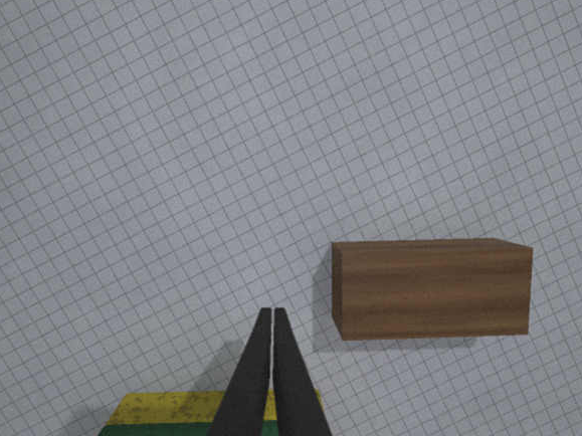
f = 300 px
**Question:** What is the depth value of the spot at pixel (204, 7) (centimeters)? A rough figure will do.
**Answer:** 15 cm

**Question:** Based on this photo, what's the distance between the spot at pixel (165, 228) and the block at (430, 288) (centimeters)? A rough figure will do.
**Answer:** 13 cm

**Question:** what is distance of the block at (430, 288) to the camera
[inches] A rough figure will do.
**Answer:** 6 in

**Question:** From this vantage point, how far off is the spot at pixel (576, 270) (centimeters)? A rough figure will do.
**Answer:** 18 cm

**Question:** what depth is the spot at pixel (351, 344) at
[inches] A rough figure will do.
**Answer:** 7 in

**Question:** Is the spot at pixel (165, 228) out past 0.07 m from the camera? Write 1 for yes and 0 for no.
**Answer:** 1

